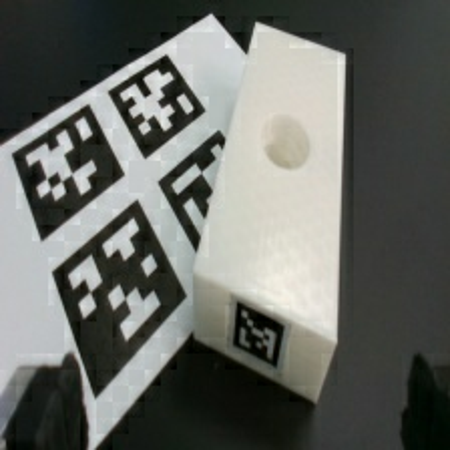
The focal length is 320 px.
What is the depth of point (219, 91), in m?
0.228
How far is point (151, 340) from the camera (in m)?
0.149
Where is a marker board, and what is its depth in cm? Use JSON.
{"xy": [101, 201], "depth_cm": 18.0}
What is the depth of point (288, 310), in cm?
12.5
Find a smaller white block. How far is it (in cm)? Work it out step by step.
Location: (278, 201)
Edge pixels: (209, 211), (340, 215)
Size in pixels = √((340 − 209)² + (215 − 211)²) = 131 px
Physical size ≈ 6.0 cm
Distance from the camera = focal length × physical size ÷ size in pixels = 320 × 6.0 ÷ 131 = 14.7 cm
